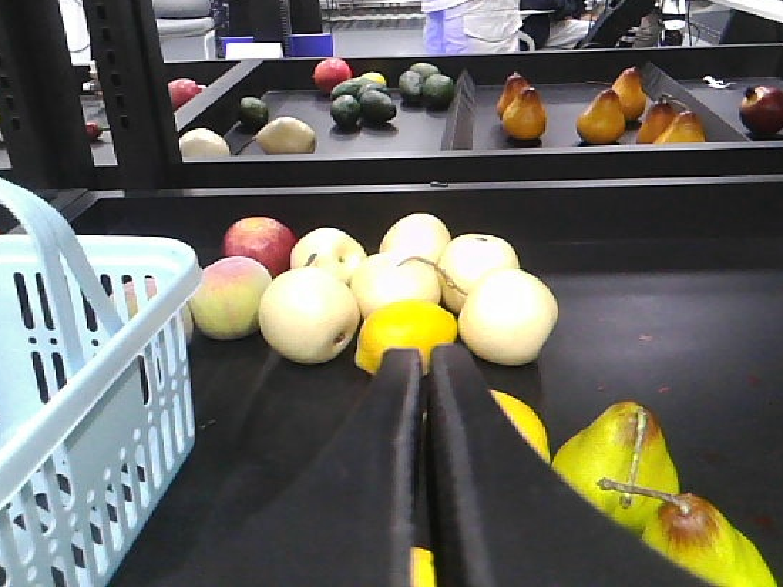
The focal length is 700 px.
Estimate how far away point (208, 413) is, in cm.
56.7
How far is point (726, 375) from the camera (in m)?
0.587
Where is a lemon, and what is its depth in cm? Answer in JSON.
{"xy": [417, 324], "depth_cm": 57.7}
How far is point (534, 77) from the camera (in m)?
1.583
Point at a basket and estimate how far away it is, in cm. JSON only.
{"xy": [83, 422], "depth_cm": 36.7}
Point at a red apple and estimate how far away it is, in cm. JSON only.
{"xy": [262, 238], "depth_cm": 72.7}
